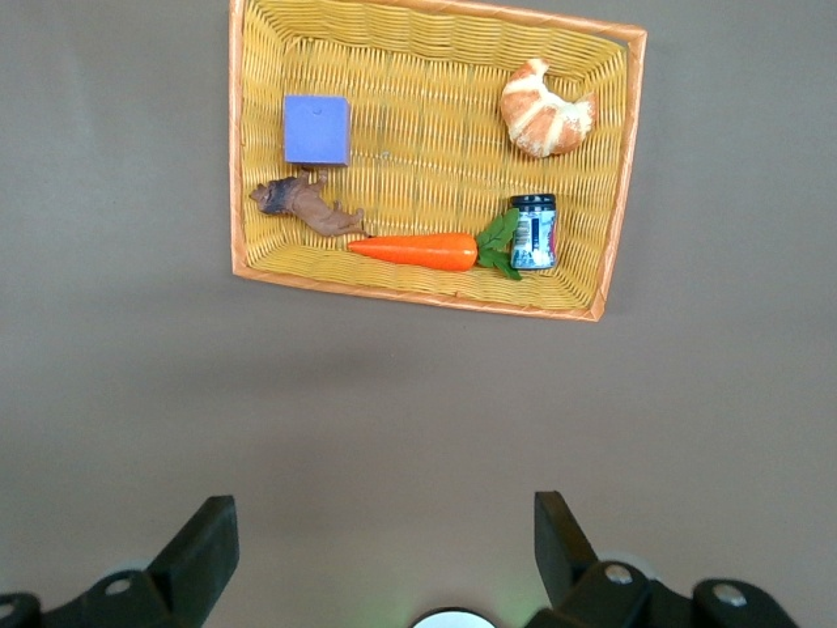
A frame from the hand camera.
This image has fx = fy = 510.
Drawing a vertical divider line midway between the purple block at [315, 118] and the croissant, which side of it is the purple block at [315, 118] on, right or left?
Left
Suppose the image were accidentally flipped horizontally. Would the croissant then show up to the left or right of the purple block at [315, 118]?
Left
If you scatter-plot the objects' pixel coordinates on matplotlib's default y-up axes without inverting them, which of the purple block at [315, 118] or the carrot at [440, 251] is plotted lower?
The purple block
